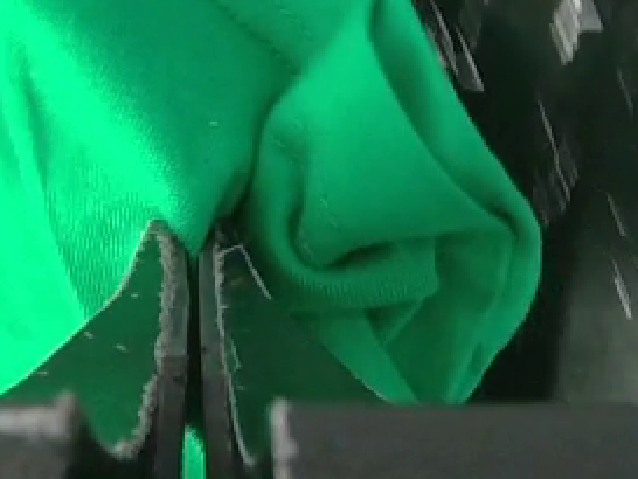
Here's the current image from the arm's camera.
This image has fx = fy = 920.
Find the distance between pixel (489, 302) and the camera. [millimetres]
201 mm
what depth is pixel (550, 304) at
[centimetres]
23.7 cm
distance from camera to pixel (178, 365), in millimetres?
90 mm
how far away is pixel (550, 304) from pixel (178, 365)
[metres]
0.163 m
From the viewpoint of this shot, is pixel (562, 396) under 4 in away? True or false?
false
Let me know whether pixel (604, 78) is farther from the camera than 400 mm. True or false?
false
